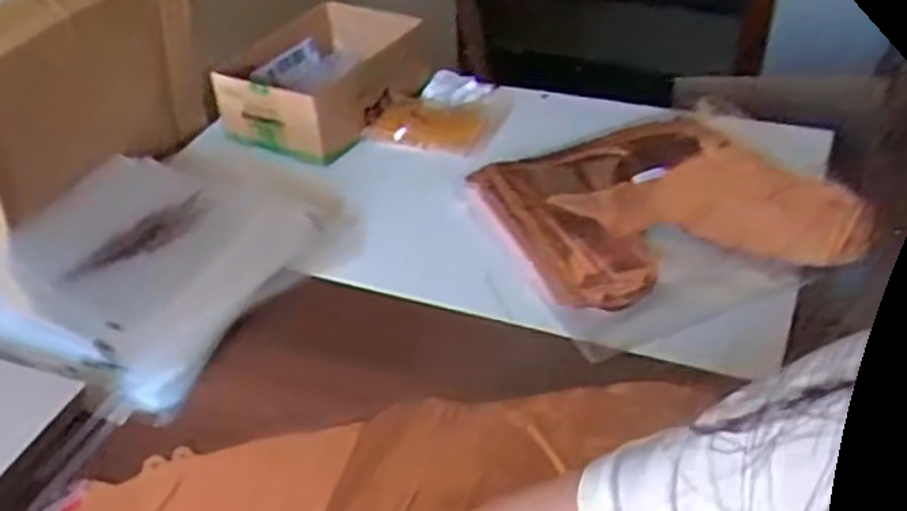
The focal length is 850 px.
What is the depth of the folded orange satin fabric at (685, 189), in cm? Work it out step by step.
Opposite edges: (520, 253), (848, 189)
Actual span ≈ 29.3 cm
Apparent span = √((848 − 520)² + (253 − 189)²) = 334 px
Distance = focal length × actual span / apparent span = 850 × 29.3 / 334 = 74.6 cm
